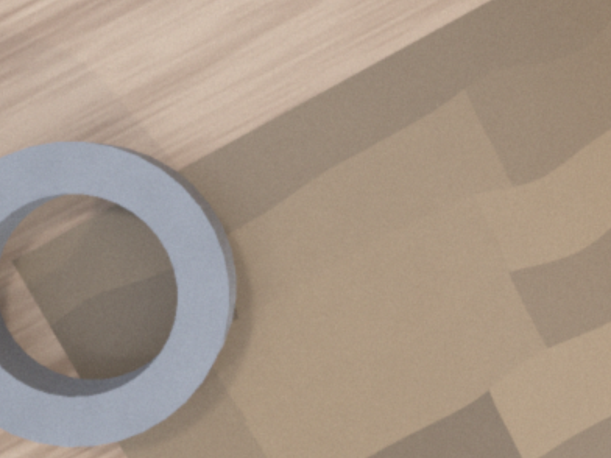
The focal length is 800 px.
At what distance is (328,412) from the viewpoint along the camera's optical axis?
1.075 feet

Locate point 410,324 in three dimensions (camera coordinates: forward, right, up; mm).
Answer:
(324, 43, -39)

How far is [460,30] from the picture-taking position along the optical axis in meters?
0.314

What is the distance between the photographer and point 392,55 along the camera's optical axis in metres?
0.315

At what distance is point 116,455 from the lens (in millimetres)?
331

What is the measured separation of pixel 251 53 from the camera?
317 millimetres

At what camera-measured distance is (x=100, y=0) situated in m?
0.316

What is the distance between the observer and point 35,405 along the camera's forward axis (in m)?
0.305

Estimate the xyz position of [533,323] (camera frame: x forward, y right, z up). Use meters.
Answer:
(0.323, 0.094, -0.039)

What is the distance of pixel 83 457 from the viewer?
33.1cm

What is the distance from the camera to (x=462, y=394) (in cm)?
32.6
